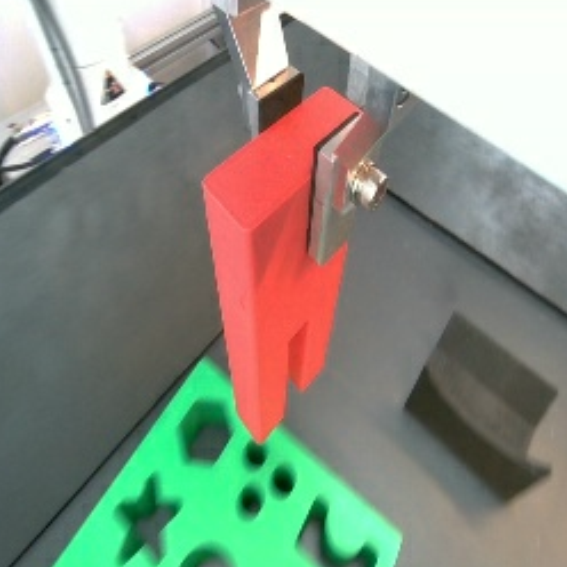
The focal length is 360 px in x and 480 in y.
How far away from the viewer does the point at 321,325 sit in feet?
0.715

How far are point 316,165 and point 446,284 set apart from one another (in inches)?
16.84

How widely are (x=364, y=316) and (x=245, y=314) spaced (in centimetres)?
34.5

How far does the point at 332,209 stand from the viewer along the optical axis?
13.0 centimetres

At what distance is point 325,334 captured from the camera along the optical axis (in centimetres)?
23.5

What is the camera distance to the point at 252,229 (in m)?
0.118

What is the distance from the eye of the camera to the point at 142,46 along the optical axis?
82.0 cm

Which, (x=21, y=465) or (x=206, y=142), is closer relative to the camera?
(x=21, y=465)

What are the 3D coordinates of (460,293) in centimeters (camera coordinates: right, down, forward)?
(24.3, 1.0, 49.3)

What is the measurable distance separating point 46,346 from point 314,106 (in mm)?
328

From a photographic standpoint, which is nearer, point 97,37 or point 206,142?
point 206,142

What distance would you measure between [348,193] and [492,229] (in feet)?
1.564

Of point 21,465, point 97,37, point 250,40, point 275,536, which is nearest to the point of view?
point 250,40

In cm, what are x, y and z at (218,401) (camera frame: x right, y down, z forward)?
(-6.6, 9.0, 36.1)

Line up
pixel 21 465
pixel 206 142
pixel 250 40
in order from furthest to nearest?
1. pixel 206 142
2. pixel 21 465
3. pixel 250 40

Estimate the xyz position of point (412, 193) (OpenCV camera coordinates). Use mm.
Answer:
(203, -107, 565)

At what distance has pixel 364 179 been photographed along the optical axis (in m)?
0.116

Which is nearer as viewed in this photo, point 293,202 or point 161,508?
point 293,202

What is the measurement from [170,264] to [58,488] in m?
0.204

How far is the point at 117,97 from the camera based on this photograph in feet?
1.705

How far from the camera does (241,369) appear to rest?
0.192 meters

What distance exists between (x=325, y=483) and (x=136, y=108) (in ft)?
1.173

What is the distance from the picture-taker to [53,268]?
34.7 centimetres
